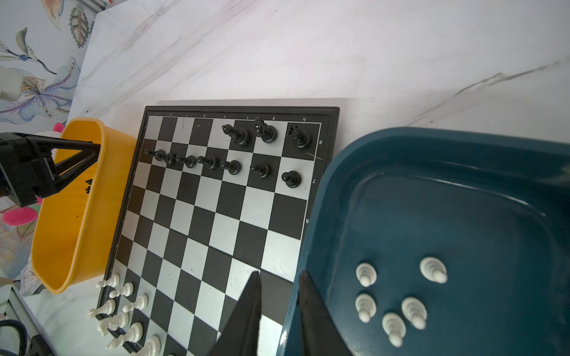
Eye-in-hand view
Could you work out how far sideways the hand has to go to line up with the spare white pawns located at (392,326) (inches)? No need to be exact. Say it as you would aloud.
=> right: three inches
